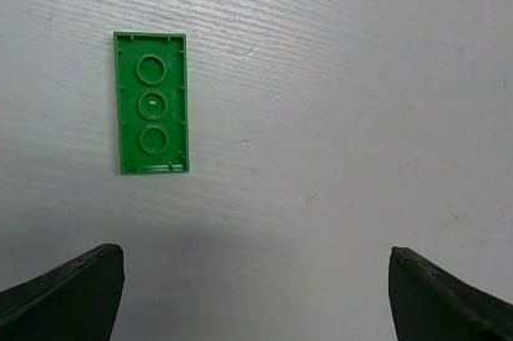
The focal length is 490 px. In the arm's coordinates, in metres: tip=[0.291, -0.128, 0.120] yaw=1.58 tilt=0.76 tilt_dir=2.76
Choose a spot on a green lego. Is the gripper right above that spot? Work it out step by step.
Green lego: pixel (149, 59)
Spot straight below the gripper: (191, 198)
Gap right in the image ≈ -0.019 m
Gap up in the image ≈ 0.067 m
Image right, in the arm's axes = (cos(yaw), sin(yaw)) = (cos(1.58), sin(1.58)) = (-0.009, 1.000)
Image up, in the arm's axes = (-sin(yaw), cos(yaw)) = (-1.000, -0.009)
Move = gap right × image right + gap up × image up = -0.019 × (-0.009, 1.000) + 0.067 × (-1.000, -0.009) = (-0.067, -0.020) m
New position = tip + move = (0.291, -0.128) + (-0.067, -0.020) = (0.224, -0.148) m
Distance to move = √((-0.067)² + (-0.020)²) = 0.070 m
Lined up (within 0.02 m)? 0.070 ≥ 0.02, so no
